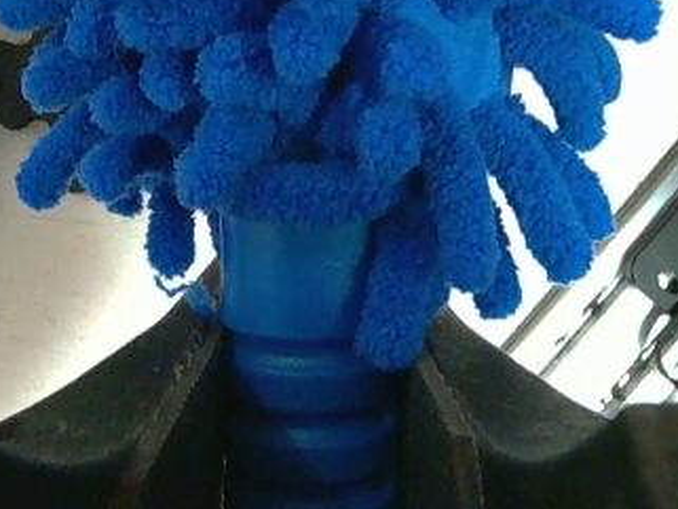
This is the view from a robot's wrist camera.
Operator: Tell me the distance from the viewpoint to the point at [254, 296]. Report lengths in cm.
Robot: 10.9
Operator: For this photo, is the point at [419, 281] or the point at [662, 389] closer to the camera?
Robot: point at [419, 281]
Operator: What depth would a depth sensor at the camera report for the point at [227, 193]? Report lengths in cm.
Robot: 9.9
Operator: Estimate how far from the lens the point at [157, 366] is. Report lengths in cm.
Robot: 9.5
